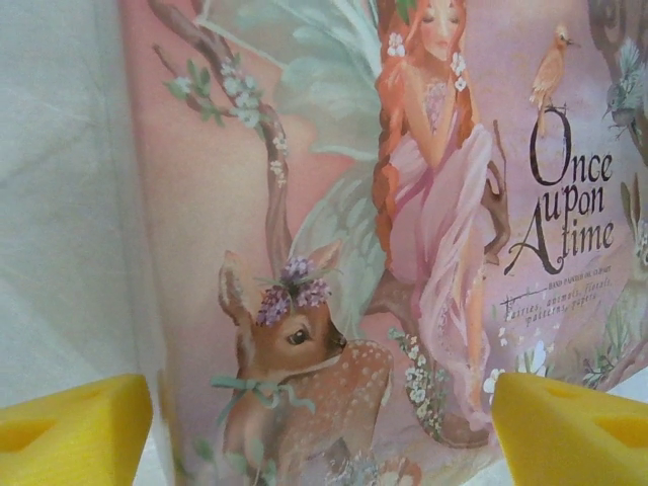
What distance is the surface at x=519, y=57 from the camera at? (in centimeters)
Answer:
12.3
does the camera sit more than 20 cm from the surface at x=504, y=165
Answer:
no
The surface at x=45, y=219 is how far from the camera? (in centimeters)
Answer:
13.5
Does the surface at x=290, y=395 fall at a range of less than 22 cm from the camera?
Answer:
yes
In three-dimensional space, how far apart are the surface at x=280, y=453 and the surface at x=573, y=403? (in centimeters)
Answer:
6.2
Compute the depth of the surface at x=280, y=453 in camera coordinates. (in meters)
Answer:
0.091
